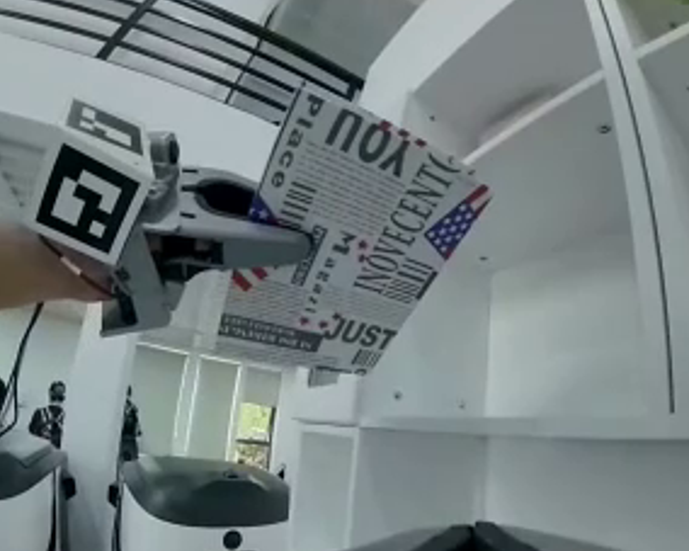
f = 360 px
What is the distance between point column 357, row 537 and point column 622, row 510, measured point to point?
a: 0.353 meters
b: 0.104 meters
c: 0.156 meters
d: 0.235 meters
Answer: a: 0.353 meters
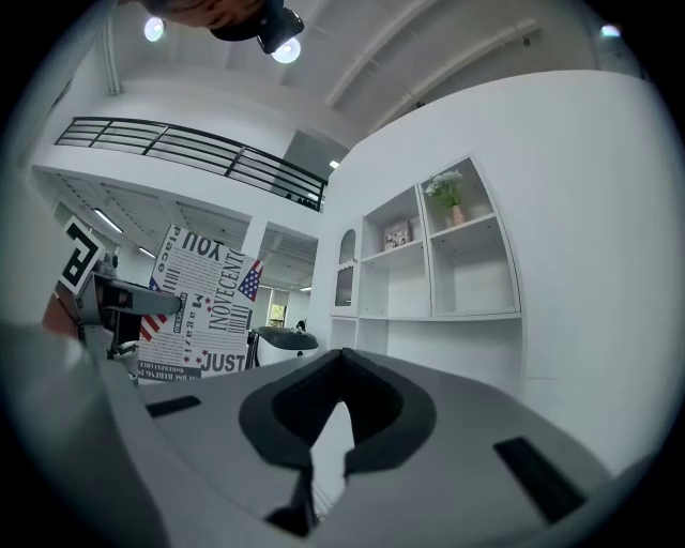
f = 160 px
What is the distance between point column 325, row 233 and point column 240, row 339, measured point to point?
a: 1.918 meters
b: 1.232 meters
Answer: a: 1.918 meters
